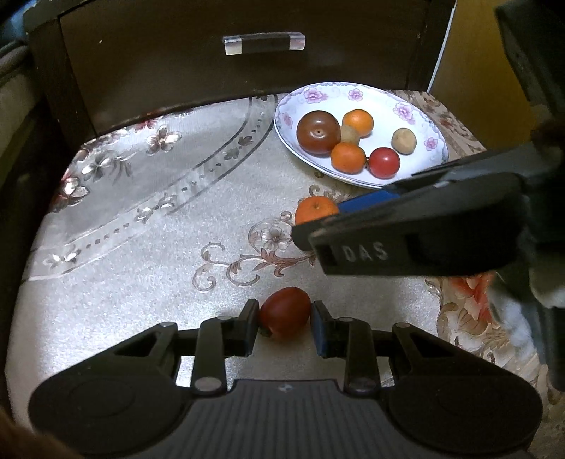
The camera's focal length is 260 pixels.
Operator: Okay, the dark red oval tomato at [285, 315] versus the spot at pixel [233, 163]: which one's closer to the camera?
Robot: the dark red oval tomato at [285, 315]
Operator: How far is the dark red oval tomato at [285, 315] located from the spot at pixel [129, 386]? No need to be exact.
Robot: 10 centimeters
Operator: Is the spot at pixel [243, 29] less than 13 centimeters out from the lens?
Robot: no
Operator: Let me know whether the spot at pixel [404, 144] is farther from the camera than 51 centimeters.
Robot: no
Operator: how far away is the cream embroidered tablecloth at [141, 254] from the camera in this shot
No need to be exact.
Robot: 19 centimeters
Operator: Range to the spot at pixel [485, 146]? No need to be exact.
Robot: 61 centimeters
